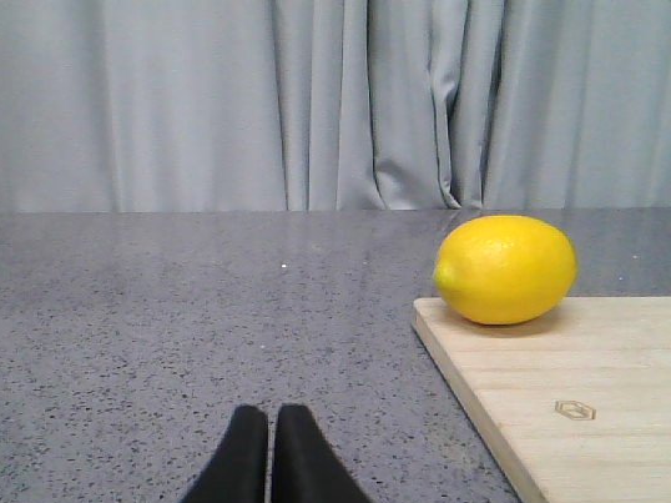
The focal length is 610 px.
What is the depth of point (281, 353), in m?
0.38
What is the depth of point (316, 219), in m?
0.69
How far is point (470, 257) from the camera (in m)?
0.34
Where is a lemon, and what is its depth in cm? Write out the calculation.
Pixel: (505, 267)
Edges: (434, 269), (575, 269)
Span in the image = 575 - 434 = 141 px
Actual span ≈ 7.8 cm
Depth = focal length * actual span / span in the image = 610 * 7.8 / 141 = 33.7 cm
